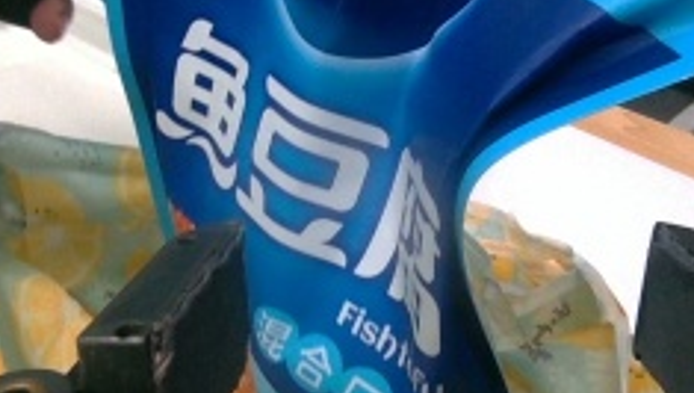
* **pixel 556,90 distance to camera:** 0.104 m
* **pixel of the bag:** 376,178
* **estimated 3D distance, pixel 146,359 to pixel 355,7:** 0.096 m
